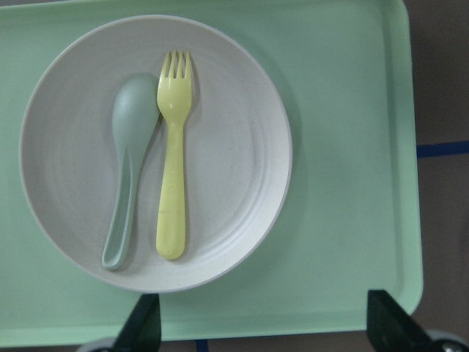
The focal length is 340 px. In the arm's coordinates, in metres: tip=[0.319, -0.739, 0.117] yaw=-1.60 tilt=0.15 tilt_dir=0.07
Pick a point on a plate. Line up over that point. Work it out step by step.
Plate: pixel (238, 137)
Going straight down, the gripper lands at: (254, 255)
Offset right in the picture ≈ -0.011 m
Offset up in the picture ≈ 0.095 m
Picture right, in the arm's axes = (cos(yaw), sin(yaw)) = (cos(-1.60), sin(-1.60)) = (-0.029, -1.000)
Picture up, in the arm's axes = (-sin(yaw), cos(yaw)) = (1.000, -0.029)
Move = offset right × picture right + offset up × picture up = -0.011 × (-0.029, -1.000) + 0.095 × (1.000, -0.029) = (0.095, 0.008) m
Goal = tip + move = (0.319, -0.739) + (0.095, 0.008) = (0.414, -0.731) m
Length of the move = √(0.095² + 0.008²) = 0.095 m
Lined up to begin with (within 0.02 m)? 0.095 ≥ 0.02, so no
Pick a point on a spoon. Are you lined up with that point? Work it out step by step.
Spoon: pixel (135, 113)
Going straight down, the gripper lands at: (254, 255)
Offset right in the picture ≈ -0.086 m
Offset up in the picture ≈ 0.112 m
Picture right, in the arm's axes = (cos(yaw), sin(yaw)) = (cos(-1.60), sin(-1.60)) = (-0.029, -1.000)
Picture up, in the arm's axes = (-sin(yaw), cos(yaw)) = (1.000, -0.029)
Move = offset right × picture right + offset up × picture up = -0.086 × (-0.029, -1.000) + 0.112 × (1.000, -0.029) = (0.114, 0.083) m
Goal = tip + move = (0.319, -0.739) + (0.114, 0.083) = (0.433, -0.656) m
Length of the move = √(0.114² + 0.083²) = 0.141 m
Lined up (within 0.02 m)? 0.141 ≥ 0.02, so no
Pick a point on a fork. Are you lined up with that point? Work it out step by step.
Fork: pixel (174, 86)
Going straight down, the gripper lands at: (254, 255)
Offset right in the picture ≈ -0.058 m
Offset up in the picture ≈ 0.131 m
Picture right, in the arm's axes = (cos(yaw), sin(yaw)) = (cos(-1.60), sin(-1.60)) = (-0.029, -1.000)
Picture up, in the arm's axes = (-sin(yaw), cos(yaw)) = (1.000, -0.029)
Move = offset right × picture right + offset up × picture up = -0.058 × (-0.029, -1.000) + 0.131 × (1.000, -0.029) = (0.133, 0.054) m
Goal = tip + move = (0.319, -0.739) + (0.133, 0.054) = (0.452, -0.685) m
Length of the move = √(0.133² + 0.054²) = 0.144 m
Lined up (within 0.02 m)? 0.144 ≥ 0.02, so no
